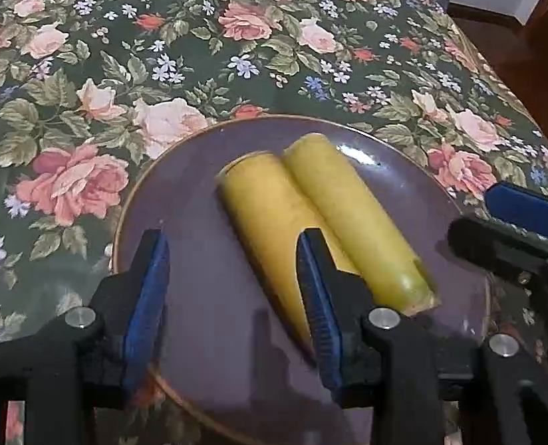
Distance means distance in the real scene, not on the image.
how far is it pixel <277, 331> to pixel <538, 291>
11.3 cm
From this vantage point, how far off is pixel <277, 331>?
18.6 cm
distance camera pixel <61, 149>
21.2 cm
Which one is more distant from the lens: pixel <538, 291> or pixel <138, 12>?
Pixel <138, 12>
